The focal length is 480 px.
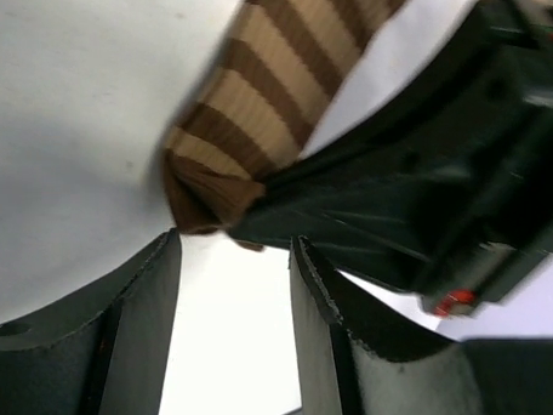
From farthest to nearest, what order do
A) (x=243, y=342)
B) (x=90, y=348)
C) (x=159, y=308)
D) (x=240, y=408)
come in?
(x=240, y=408), (x=243, y=342), (x=159, y=308), (x=90, y=348)

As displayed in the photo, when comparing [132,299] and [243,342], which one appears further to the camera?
[243,342]

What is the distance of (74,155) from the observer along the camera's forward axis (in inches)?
5.48

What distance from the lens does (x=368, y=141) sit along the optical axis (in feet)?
0.555

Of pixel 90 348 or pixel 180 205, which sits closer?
pixel 90 348

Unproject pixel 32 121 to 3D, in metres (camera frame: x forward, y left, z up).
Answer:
(0.125, 0.067, 0.023)

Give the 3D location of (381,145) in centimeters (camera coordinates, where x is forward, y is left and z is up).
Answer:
(16.8, -3.7, 2.2)

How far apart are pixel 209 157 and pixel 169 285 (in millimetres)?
62

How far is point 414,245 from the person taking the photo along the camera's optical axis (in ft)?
0.590

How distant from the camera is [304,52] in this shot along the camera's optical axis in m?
0.189

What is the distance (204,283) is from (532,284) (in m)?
0.668

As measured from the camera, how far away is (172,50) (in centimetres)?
14.9

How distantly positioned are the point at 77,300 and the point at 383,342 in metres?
0.057

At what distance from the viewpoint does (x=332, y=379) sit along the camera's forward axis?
68 millimetres

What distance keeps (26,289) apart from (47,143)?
0.050 metres

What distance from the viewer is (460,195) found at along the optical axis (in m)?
0.157

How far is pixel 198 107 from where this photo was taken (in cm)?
16.3

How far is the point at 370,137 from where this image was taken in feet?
0.552

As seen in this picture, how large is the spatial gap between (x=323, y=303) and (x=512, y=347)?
0.058 metres

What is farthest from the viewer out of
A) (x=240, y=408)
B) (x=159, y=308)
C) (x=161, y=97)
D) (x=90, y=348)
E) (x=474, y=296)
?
(x=240, y=408)

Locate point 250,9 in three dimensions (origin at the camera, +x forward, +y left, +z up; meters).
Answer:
(0.160, 0.009, 0.068)

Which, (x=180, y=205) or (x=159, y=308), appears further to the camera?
(x=180, y=205)

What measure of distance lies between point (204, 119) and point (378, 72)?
0.420 ft
